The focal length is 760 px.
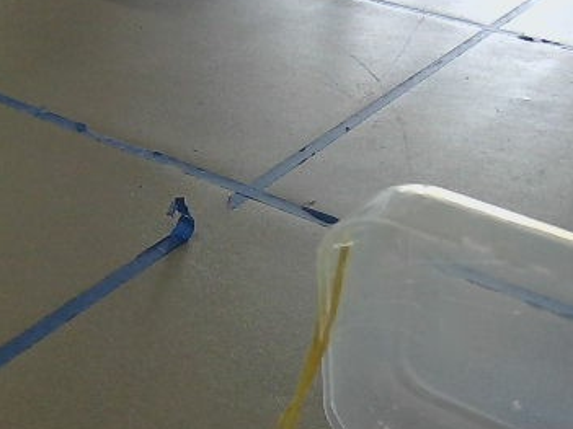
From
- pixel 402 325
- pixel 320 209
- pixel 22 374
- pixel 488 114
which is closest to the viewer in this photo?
pixel 402 325

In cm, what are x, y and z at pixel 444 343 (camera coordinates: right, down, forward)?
(4.5, 3.6, 21.0)

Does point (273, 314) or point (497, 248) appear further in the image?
point (273, 314)

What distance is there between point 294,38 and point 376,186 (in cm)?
27.4

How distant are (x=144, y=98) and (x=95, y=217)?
6.40 inches

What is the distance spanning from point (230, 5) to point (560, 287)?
2.095ft

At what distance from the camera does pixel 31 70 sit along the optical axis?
1.978 ft

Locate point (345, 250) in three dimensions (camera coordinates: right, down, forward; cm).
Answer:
(1.5, 0.9, 19.2)

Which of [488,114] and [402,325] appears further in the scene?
[488,114]

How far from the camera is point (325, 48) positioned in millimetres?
675

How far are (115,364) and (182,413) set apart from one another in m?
0.042

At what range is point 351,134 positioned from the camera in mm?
528

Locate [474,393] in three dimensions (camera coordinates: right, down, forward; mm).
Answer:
(55, 53, 217)

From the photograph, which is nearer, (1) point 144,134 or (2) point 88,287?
(2) point 88,287

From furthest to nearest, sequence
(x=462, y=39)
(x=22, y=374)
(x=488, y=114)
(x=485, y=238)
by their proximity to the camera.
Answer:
1. (x=462, y=39)
2. (x=488, y=114)
3. (x=22, y=374)
4. (x=485, y=238)

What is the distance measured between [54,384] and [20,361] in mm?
22

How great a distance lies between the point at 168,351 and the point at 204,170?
6.58 inches

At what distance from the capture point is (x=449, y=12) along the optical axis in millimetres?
786

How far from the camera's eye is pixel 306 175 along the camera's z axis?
47.5 centimetres

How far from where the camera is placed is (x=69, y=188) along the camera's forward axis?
1.487 ft

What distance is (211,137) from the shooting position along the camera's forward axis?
51.6 cm

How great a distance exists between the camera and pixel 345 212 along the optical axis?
439 mm

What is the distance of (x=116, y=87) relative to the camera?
582 mm
